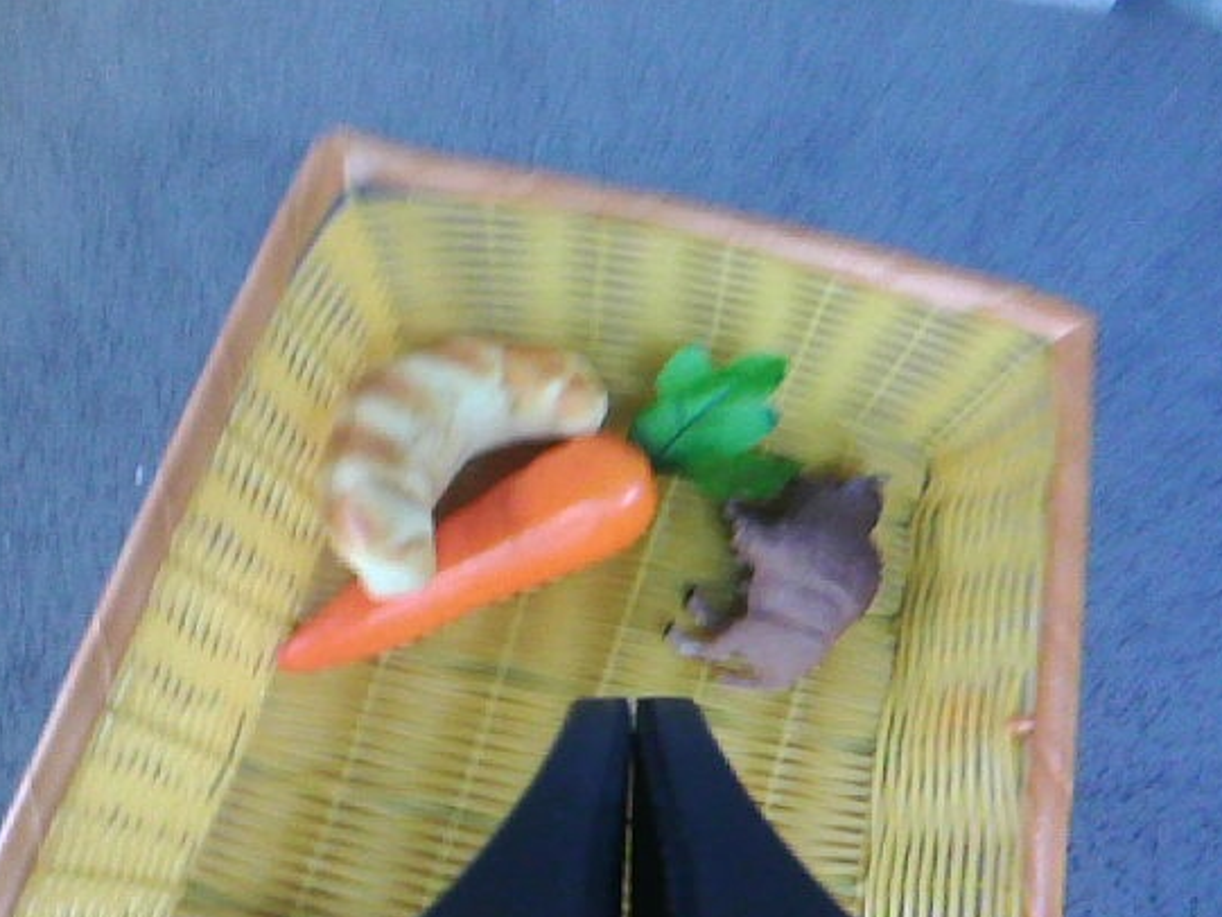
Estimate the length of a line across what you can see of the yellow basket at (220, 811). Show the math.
Real span ≈ 29.5 cm
Opposite edges: (102, 602), (1079, 656)
Apparent span = √((1079 - 102)² + (656 - 602)²) = 978 px
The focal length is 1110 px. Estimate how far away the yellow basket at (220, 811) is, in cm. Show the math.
Distance from the camera = focal length · real span / apparent span = 1110 · 29.5 / 978 = 33.5 cm
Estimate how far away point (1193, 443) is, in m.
0.460
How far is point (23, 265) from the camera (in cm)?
44.7
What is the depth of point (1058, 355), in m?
0.398
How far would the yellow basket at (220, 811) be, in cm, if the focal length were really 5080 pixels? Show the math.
Distance from the camera = focal length · real span / apparent span = 5080 · 29.5 / 978 = 153.2 cm
